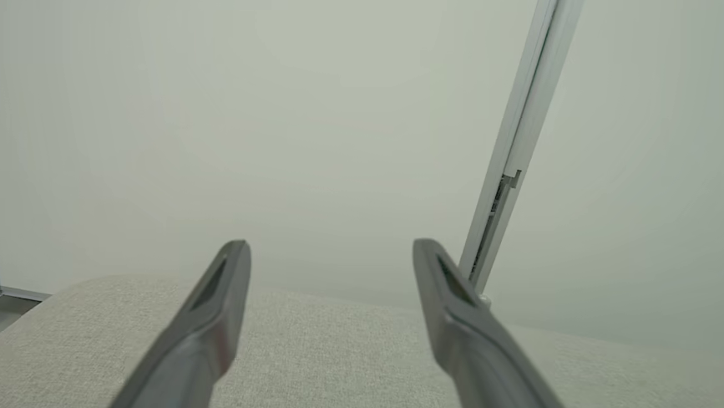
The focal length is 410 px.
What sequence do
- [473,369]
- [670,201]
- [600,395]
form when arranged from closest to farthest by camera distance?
1. [473,369]
2. [600,395]
3. [670,201]

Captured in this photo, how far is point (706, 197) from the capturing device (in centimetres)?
77.7

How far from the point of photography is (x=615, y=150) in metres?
0.75

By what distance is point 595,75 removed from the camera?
2.323 feet

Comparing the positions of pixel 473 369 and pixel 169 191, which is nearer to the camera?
pixel 473 369

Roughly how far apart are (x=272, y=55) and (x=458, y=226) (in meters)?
0.45

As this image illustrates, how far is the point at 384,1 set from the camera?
2.177 feet

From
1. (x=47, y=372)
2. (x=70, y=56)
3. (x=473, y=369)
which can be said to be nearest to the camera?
(x=473, y=369)

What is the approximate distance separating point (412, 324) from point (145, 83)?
593mm

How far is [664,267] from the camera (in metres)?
0.82

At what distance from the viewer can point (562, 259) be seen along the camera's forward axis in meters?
0.81

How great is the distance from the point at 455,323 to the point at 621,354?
51.8 centimetres

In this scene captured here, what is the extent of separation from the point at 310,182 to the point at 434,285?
0.67m

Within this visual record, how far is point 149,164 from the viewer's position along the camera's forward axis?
2.392 ft

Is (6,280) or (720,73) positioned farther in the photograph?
(6,280)

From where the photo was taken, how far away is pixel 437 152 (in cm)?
74.1

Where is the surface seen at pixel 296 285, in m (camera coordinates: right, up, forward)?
(-0.133, -0.164, 0.810)

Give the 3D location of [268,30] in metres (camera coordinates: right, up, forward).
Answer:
(-0.153, 0.282, 0.669)

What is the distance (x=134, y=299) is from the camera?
410 mm

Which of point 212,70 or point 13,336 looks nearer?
point 13,336

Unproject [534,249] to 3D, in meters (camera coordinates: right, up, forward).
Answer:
(0.334, -0.089, 0.803)

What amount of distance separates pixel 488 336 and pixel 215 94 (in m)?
0.71

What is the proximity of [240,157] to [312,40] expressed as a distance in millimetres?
237
